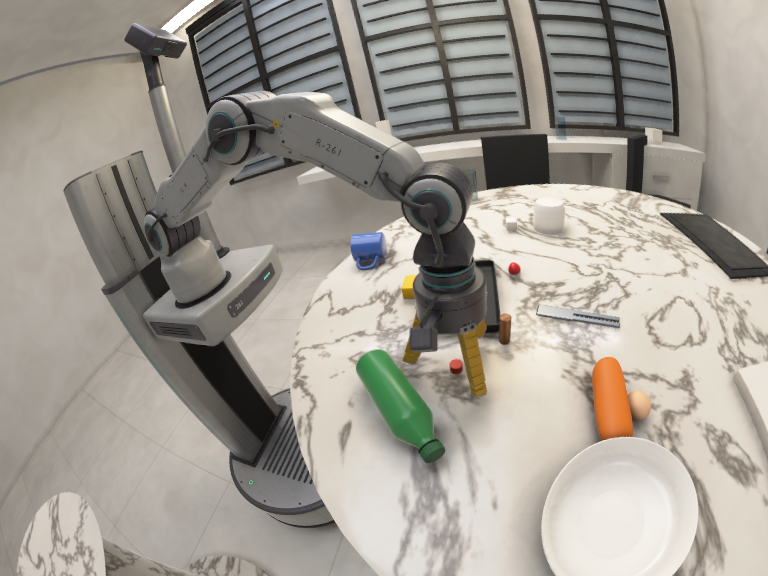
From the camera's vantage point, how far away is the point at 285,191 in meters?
2.933

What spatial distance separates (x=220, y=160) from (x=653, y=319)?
0.736 meters

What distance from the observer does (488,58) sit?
5.620ft

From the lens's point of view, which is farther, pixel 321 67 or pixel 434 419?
pixel 321 67

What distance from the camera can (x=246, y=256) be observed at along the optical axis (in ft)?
2.334

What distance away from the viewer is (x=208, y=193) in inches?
16.05

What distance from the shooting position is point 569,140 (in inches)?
67.02

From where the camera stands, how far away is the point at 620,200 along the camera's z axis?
2.731 feet

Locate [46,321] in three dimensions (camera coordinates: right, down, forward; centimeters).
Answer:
(-310.8, 30.9, 153.7)

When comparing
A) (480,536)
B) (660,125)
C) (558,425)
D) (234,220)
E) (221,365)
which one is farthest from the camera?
(234,220)

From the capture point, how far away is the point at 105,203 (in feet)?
1.572

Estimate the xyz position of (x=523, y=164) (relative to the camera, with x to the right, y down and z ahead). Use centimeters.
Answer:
(90.1, -79.8, 171.6)

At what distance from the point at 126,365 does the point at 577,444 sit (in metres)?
3.169

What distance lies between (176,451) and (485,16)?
3415mm

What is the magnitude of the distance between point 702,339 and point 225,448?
5.858ft

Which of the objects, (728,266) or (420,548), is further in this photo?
(728,266)

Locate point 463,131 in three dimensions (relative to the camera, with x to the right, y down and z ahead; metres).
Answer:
(0.605, -1.192, 2.057)

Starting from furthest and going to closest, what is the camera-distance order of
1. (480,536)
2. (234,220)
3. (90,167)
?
(234,220) → (90,167) → (480,536)

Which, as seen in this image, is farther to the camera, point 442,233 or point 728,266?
point 728,266

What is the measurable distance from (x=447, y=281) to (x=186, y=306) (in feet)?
1.761

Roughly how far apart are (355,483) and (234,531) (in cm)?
110.4

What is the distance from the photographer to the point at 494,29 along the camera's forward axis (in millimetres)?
1561

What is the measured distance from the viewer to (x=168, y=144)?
1.912 feet
